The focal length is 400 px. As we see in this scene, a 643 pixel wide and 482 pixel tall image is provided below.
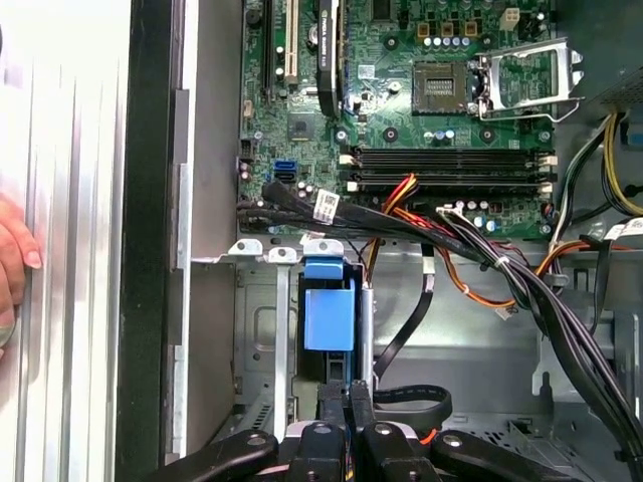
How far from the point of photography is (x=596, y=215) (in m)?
0.309

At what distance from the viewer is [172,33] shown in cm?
16.4

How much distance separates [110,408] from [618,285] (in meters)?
0.388

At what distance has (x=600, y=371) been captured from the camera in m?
0.204

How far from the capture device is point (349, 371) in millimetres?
177

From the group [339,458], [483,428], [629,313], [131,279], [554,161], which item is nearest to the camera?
[339,458]

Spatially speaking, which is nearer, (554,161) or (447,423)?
(554,161)

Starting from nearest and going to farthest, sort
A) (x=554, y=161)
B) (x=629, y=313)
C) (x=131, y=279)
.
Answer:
(x=131, y=279)
(x=629, y=313)
(x=554, y=161)

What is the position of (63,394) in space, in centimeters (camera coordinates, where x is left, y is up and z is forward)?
(22.2, -12.9, 34.2)

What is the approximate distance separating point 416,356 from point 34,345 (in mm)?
329

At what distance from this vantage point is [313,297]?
17.2 centimetres

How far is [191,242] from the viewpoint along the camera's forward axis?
16.9 centimetres

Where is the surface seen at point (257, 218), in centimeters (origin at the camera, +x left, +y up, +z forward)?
(4.8, 2.1, 31.2)

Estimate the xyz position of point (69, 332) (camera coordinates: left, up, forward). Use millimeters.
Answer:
(217, -76, 343)

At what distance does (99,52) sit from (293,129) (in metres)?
0.194

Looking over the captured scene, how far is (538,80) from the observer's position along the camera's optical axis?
0.303m

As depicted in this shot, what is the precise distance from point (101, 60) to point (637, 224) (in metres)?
0.422

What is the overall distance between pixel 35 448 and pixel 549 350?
41.9cm

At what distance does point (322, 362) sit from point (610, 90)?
0.255 m

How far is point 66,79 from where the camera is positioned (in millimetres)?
352

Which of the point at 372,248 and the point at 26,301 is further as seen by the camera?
the point at 26,301

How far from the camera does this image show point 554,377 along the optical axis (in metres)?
0.258
